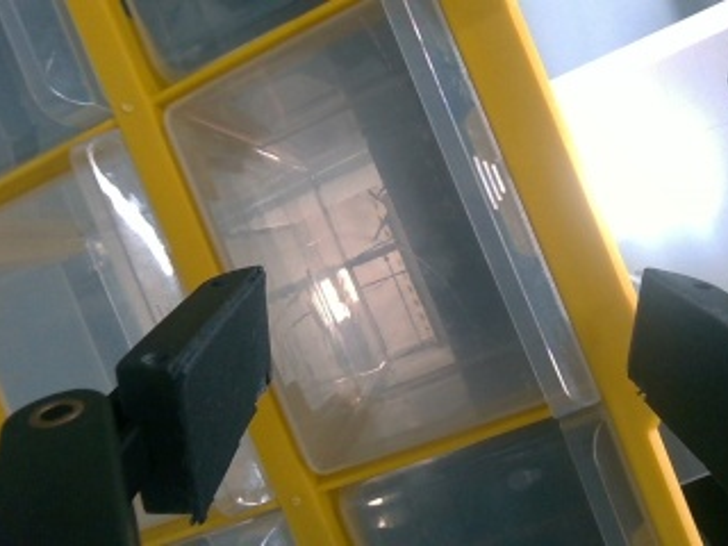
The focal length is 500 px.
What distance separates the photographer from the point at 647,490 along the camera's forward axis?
115mm

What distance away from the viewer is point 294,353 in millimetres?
145

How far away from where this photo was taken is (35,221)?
0.167m

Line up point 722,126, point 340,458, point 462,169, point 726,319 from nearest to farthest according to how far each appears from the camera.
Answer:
point 726,319 → point 462,169 → point 340,458 → point 722,126

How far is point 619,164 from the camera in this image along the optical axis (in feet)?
4.822

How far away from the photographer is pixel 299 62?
0.456ft

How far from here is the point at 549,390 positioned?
11.6 cm

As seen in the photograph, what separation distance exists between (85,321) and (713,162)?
170.5 centimetres

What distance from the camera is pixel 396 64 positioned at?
13.3cm

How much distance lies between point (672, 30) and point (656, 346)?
171.2cm

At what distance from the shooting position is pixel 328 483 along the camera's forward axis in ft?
0.473

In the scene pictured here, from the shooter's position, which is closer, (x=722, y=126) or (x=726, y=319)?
(x=726, y=319)

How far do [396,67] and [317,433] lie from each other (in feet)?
0.344

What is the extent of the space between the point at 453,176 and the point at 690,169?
1.643 meters

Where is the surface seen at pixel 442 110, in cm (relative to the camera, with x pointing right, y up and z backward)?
(1.9, 3.9, -11.7)

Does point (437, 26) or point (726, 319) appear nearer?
point (726, 319)

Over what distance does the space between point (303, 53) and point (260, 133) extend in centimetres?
2.5

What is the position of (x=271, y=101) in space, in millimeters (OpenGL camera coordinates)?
(-26, 48, -142)

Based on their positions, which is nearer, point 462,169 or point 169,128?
point 462,169

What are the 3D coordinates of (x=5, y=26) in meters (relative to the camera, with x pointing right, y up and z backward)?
(-0.097, 0.067, -0.142)

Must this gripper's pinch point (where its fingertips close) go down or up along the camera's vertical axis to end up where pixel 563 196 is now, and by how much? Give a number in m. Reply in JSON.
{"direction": "up", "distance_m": 0.025}

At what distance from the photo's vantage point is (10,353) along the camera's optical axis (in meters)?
0.173

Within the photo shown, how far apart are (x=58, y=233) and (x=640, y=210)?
1635 millimetres

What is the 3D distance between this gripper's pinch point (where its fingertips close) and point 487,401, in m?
0.040

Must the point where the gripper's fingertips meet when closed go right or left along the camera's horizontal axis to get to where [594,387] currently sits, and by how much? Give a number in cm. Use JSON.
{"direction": "right", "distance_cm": 3.8}

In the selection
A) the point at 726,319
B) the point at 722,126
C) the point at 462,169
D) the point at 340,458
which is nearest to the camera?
the point at 726,319

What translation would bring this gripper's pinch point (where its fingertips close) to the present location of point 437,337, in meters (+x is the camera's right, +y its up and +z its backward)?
(0.003, -0.012, -0.025)
